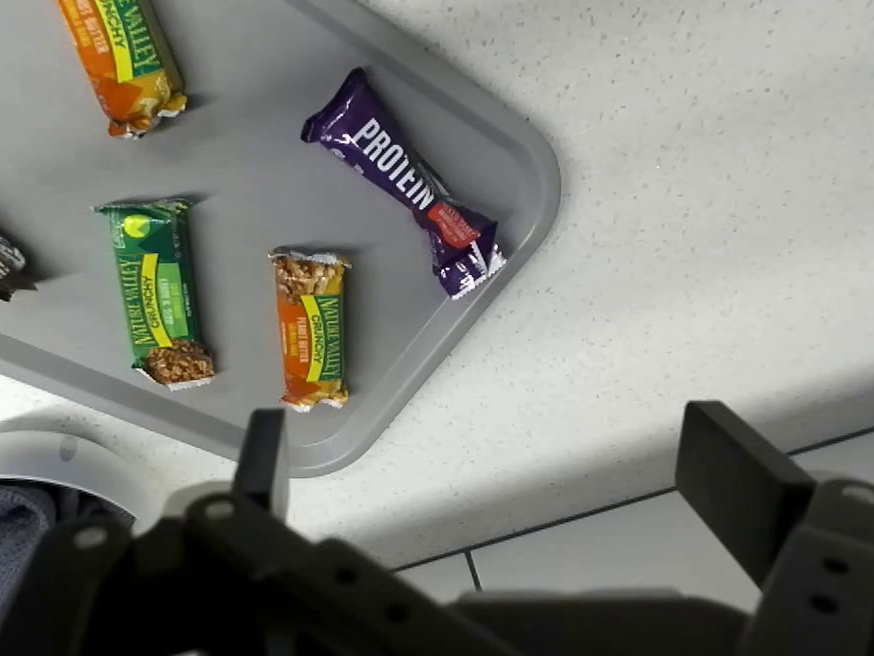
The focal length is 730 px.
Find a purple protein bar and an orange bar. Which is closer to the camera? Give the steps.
Purple protein bar: at (404, 185), depth ≈ 41.0 cm
Orange bar: at (312, 329), depth ≈ 46.5 cm
Compare the depths: 41.0 < 46.5
Closer: purple protein bar
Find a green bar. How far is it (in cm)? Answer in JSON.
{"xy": [159, 295], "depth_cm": 44.2}
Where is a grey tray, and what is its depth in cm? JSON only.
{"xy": [240, 171], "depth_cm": 42.7}
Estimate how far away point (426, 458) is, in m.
0.58
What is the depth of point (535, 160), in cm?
43.1
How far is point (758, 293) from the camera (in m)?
0.53
